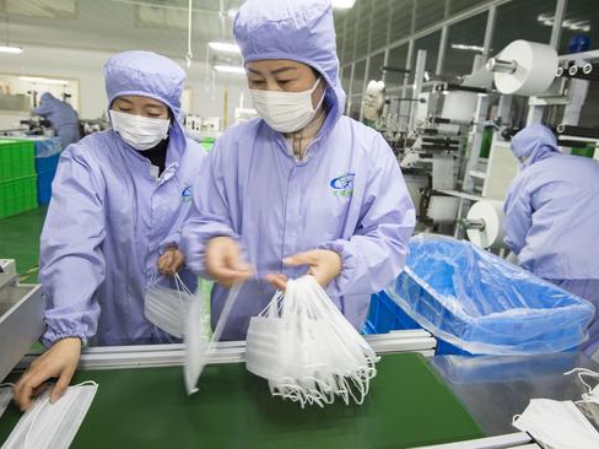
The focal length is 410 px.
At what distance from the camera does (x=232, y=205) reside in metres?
1.15

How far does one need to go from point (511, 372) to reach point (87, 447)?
3.43 ft

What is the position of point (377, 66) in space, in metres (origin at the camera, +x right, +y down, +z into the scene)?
(1.66, -3.36, 8.73)

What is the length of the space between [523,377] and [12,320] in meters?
1.22

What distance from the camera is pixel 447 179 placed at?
3975 mm

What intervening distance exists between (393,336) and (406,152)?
3239 mm

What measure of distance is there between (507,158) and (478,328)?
2598 mm

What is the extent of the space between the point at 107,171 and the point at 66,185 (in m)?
0.14

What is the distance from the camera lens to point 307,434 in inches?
32.4

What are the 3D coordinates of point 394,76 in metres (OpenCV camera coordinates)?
(1.78, -2.77, 7.68)

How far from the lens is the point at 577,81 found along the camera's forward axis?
2.68 meters

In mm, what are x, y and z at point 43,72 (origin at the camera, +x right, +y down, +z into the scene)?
(-7287, -4319, 11778)

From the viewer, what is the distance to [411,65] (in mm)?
7057

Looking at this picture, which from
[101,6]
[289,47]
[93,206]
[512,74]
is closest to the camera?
[289,47]

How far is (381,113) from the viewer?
4.44m

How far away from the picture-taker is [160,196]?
4.48 feet

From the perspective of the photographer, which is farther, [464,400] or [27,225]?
[27,225]

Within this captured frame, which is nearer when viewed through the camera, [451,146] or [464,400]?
[464,400]

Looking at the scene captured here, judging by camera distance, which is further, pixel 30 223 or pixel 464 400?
pixel 30 223

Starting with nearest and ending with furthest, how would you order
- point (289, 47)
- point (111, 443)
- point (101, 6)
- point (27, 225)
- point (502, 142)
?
point (111, 443)
point (289, 47)
point (502, 142)
point (27, 225)
point (101, 6)

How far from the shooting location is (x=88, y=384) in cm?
92

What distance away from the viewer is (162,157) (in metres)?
1.50

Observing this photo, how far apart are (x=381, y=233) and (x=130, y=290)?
0.86 m
